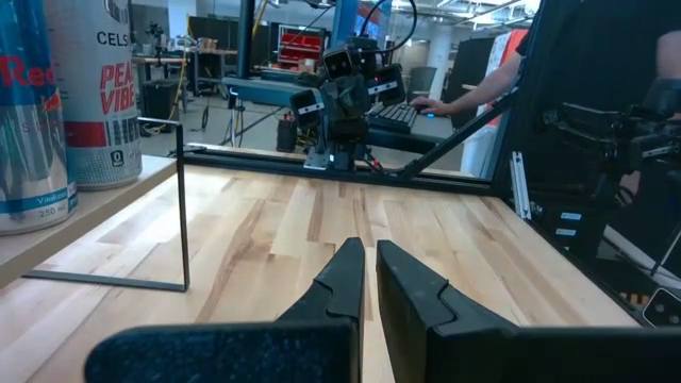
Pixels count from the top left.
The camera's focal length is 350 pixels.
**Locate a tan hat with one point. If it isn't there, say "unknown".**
unknown

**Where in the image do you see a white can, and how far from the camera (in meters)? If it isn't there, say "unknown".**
(101,96), 0.218 meters

